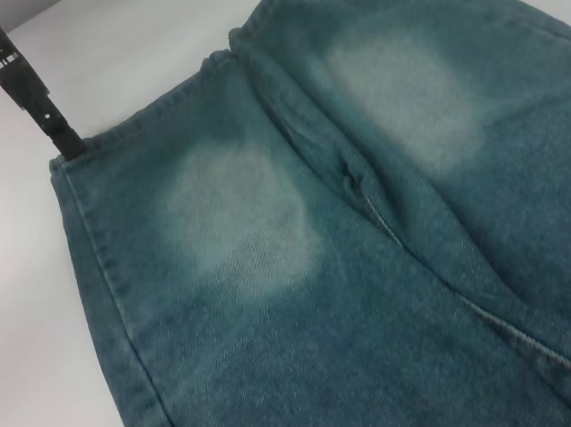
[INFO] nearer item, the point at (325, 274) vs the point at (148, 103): The point at (325, 274)
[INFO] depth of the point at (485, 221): 14.4 inches
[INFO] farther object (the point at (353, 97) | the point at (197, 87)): The point at (197, 87)
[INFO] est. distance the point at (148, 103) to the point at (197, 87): 2.0 inches
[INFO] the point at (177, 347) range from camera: 15.5 inches
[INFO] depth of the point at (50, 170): 22.1 inches
